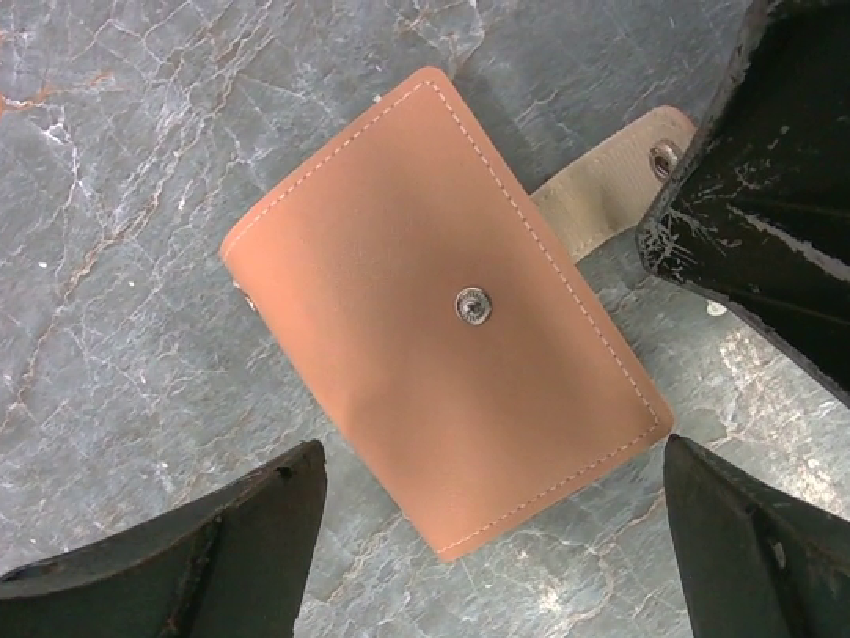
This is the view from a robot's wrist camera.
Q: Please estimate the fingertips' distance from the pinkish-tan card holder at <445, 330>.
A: Approximately 34 mm
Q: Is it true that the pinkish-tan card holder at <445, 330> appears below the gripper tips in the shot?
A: No
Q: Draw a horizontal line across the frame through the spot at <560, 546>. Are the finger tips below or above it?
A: Above
